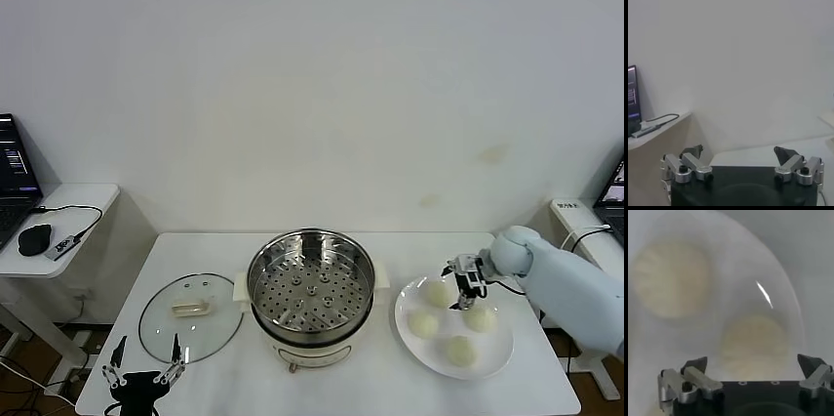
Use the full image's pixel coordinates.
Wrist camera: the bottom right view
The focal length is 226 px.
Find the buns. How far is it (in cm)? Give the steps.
Pixel: (672, 280)
Endpoints: (632, 277), (711, 277)
Span in the image = 711 − 632 = 79 px
Actual span ≈ 8.1 cm
Distance = focal length × actual span ÷ span in the image = 226 × 8.1 ÷ 79 = 23.2 cm
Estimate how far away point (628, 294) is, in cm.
22.8
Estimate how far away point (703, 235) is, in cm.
24.3
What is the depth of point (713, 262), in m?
0.252
